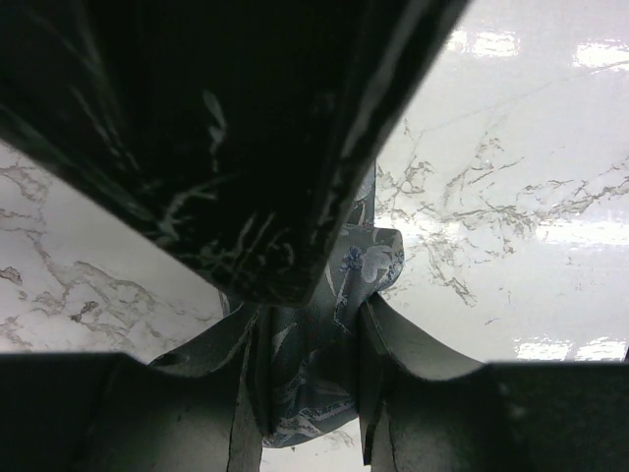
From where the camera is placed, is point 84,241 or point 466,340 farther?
point 466,340

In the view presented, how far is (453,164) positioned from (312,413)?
0.360 ft

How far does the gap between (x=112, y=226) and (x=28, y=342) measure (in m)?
0.063

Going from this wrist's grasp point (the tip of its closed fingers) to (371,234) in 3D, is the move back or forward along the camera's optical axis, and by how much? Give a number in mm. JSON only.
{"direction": "back", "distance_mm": 25}

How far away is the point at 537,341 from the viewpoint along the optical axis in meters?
0.189

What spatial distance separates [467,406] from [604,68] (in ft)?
0.575

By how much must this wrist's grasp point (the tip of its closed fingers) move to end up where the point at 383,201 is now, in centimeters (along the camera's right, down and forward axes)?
(2.8, -3.4, 1.0)

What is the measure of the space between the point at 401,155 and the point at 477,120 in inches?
1.33

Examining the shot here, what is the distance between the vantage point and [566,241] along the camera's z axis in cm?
17.5

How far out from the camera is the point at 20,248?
14.7cm

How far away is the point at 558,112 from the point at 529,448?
16.6 cm

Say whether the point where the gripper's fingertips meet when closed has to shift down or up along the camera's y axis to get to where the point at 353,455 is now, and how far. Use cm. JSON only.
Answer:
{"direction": "down", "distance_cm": 9.2}

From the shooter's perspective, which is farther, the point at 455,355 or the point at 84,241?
the point at 84,241

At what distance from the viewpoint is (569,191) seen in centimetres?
16.8

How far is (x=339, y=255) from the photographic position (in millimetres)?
118

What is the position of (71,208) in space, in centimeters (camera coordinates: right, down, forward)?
(-9.5, -1.1, 14.5)

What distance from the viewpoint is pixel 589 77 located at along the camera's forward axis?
0.508 ft

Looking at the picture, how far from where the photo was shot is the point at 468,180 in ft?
0.529

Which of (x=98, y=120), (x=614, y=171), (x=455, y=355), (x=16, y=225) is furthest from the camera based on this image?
(x=614, y=171)

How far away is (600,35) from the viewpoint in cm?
15.1

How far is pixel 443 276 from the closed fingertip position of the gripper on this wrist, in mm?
61

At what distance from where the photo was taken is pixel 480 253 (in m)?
0.171

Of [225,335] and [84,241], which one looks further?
[84,241]

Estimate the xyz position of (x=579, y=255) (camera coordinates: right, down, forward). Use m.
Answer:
(0.121, 0.008, 0.178)

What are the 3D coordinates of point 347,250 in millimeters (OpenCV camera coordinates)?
(8, 4, 119)

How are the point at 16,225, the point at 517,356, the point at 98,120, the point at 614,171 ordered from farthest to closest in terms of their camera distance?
the point at 517,356 > the point at 614,171 > the point at 16,225 > the point at 98,120

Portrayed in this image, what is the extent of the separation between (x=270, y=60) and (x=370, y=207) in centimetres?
12.2
